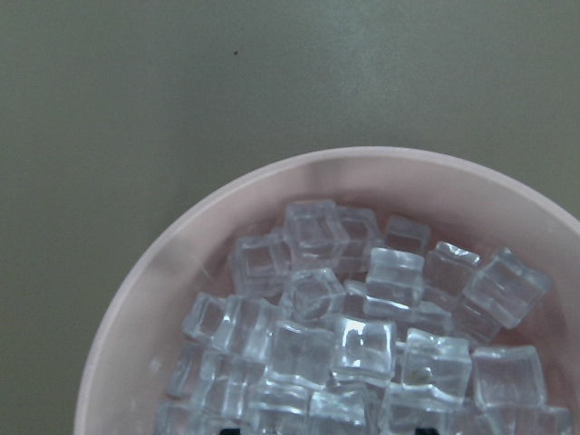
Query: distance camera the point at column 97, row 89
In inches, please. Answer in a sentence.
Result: The z-distance from the camera to the point at column 97, row 89 is 10.4 inches.
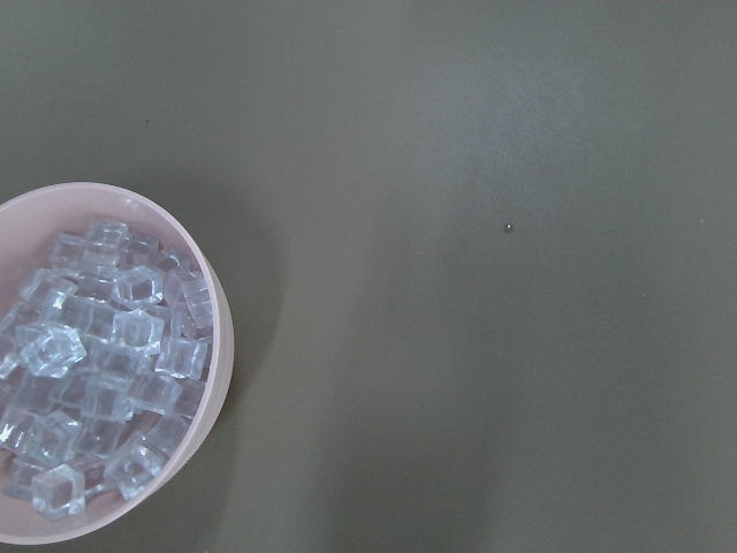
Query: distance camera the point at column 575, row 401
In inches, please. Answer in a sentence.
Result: The z-distance from the camera to the point at column 575, row 401 is 13.4 inches.
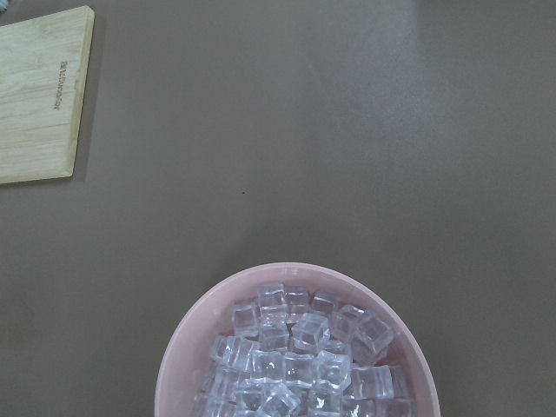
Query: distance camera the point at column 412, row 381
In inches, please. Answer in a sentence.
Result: The z-distance from the camera to the point at column 412, row 381 is 11.2 inches.
